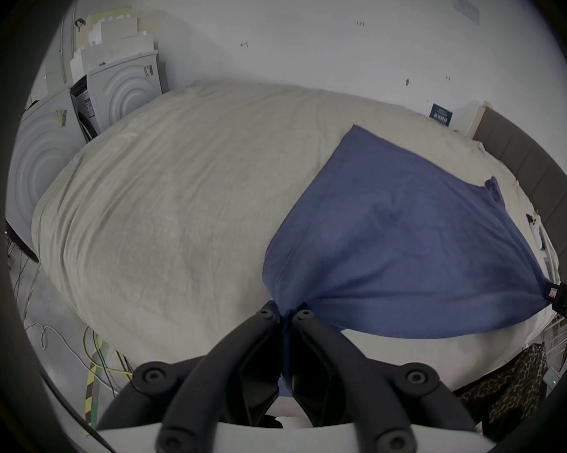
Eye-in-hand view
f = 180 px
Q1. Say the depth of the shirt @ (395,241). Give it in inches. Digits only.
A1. 7.7

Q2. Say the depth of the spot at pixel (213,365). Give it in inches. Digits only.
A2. 2.0

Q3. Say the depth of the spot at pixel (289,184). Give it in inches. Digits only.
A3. 9.9

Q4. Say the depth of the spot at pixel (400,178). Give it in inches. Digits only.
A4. 10.5

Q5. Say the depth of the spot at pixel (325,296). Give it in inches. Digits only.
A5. 6.0

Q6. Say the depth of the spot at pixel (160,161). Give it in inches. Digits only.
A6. 11.3

